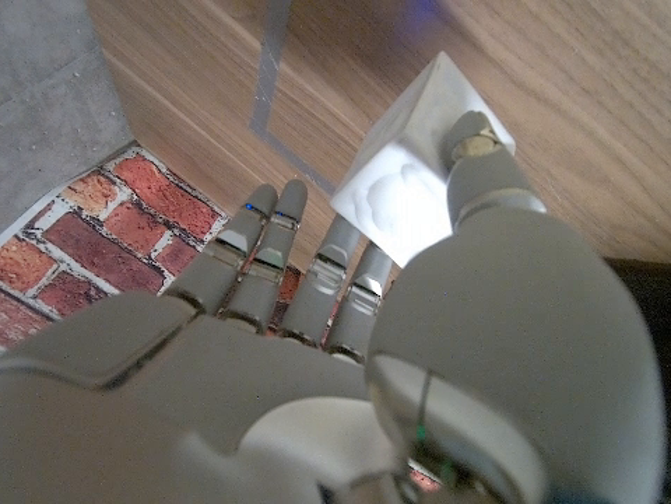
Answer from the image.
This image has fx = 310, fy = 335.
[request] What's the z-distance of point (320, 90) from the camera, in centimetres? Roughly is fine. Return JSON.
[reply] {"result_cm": 27}
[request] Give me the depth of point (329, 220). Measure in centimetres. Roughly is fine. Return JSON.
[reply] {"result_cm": 40}
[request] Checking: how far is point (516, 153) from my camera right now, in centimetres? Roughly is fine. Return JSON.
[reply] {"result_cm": 22}
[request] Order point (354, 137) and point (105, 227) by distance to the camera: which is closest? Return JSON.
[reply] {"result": "point (354, 137)"}
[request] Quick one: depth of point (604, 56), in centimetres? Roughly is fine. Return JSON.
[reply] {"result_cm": 16}
